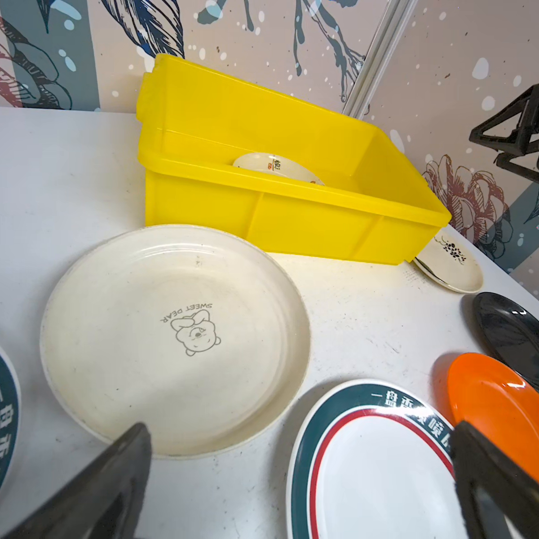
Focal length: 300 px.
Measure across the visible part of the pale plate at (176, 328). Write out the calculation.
True size ≈ 19.7 cm
Edges: (47, 304), (303, 376)
Size in the image = sqrt((303 - 47)^2 + (376 - 304)^2) = 266 px
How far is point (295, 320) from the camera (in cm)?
31.1
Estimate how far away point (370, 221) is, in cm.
36.8
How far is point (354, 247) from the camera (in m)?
0.398
